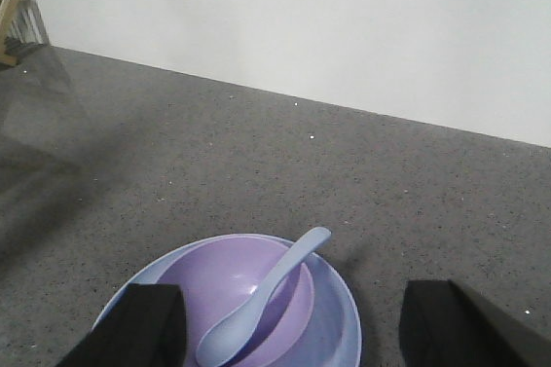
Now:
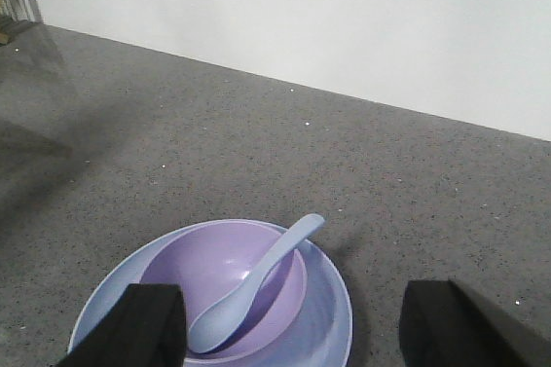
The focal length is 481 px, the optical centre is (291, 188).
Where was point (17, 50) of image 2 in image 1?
[25, 71]
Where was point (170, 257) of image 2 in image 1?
[178, 273]
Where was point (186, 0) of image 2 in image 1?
[190, 19]
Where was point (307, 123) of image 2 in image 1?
[311, 136]
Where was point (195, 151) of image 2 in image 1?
[201, 167]
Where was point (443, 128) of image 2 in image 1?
[447, 138]
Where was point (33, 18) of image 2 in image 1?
[41, 41]
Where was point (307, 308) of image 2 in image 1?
[315, 321]
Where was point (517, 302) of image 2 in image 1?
[527, 311]
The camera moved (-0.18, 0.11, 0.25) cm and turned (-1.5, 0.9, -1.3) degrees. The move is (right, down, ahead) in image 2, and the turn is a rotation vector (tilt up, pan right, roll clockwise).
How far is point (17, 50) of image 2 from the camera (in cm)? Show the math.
Match in image 1: (25, 71)
Lens distortion: small
Corrected for the turn = (25, 71) rotated by (1.5, -0.9, 1.3) degrees = (16, 50)
Shift in x = 16 - 17 = -1 px, too small to triangulate
Depth by eye ~ 89.2 cm
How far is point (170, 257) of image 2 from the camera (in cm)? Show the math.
Match in image 1: (178, 273)
Lens distortion: small
Corrected for the turn = (178, 273) rotated by (1.5, -0.9, 1.3) degrees = (169, 258)
Shift in x = 169 - 170 = -1 px, too small to triangulate
Depth by eye ~ 41.8 cm
